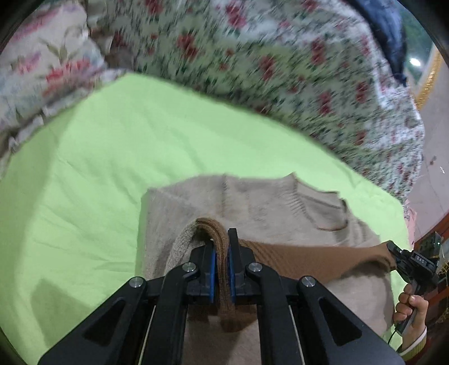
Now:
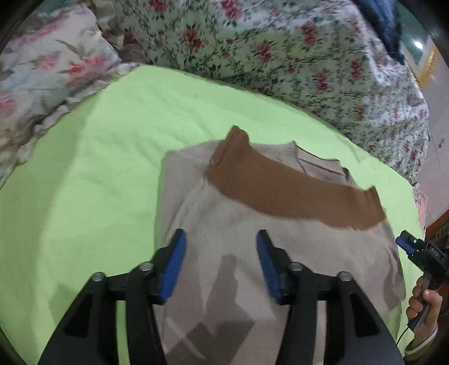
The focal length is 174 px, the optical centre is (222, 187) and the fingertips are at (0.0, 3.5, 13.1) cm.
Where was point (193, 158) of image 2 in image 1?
[179, 200]
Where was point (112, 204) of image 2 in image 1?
[86, 248]
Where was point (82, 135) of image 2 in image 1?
[55, 157]
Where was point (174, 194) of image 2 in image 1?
[157, 244]
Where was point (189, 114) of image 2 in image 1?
[177, 139]
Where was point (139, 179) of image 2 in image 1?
[116, 221]
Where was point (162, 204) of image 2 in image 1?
[143, 255]
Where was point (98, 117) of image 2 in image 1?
[74, 135]
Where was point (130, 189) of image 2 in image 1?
[106, 232]
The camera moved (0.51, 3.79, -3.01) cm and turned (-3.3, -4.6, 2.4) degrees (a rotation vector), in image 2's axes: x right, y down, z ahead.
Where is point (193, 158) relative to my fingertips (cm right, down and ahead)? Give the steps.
Match in image 1: (179, 200)
Lens distortion: small
With the camera's turn undone = (179, 200) rotated by (3.3, 4.6, -2.4) degrees = (194, 191)
Parallax in y = 191 - 158 = 33 px
Pixels from centre = 191 - 187 = 4 px
Depth = (focal length * move down - pixels from centre * move ahead) / parallax = (174 * 3.79 - 4 * (-3.01)) / 33 = (659.46 - (-12.04)) / 33 = 671.5 / 33 = 20.3 cm
Right of the camera = (x - centre x) * depth / focal length = (193 - 222) * 20.3 / 174 = -3.4 cm
Down from the camera = (y - centre y) * depth / focal length = (158 - 187) * 20.3 / 174 = -3.4 cm
Offset = (right, down, depth) - fingertips = (-3.4, -3.4, 20.3) - (0.0, 3.5, 13.1) = (-3.4, -6.9, 7.2) cm
Between the fingers? no
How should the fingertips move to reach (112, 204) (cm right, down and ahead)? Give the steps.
Match in image 1: (86, 248)
Lens distortion: too large to triangulate
Depth by eye: about 16.1 cm
Right of the camera: about -12.0 cm
Down from the camera: about 1.9 cm
Offset = (right, down, depth) - fingertips = (-12.0, 1.9, 16.1) - (0.0, 3.5, 13.1) = (-12.0, -1.6, 3.0) cm
Between the fingers? no
